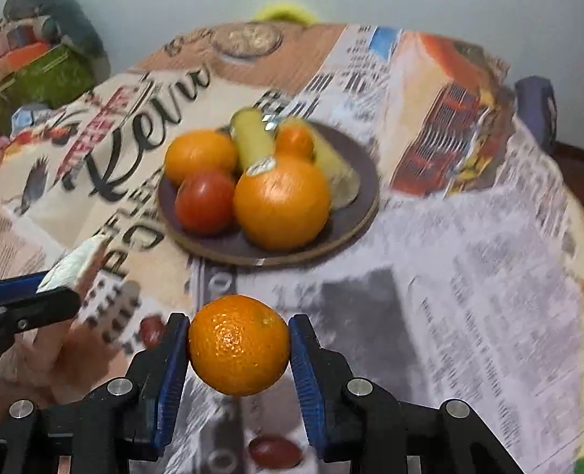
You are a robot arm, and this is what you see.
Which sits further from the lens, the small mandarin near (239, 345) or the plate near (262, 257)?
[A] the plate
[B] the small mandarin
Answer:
[A]
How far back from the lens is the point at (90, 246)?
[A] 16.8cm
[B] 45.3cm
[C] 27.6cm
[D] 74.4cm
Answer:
[A]
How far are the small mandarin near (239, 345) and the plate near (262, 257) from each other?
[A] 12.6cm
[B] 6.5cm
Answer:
[A]
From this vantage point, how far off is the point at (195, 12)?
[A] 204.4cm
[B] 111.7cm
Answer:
[B]
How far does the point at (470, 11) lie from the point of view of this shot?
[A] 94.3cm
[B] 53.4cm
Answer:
[A]
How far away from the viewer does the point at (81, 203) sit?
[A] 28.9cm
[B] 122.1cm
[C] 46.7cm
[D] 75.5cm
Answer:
[A]
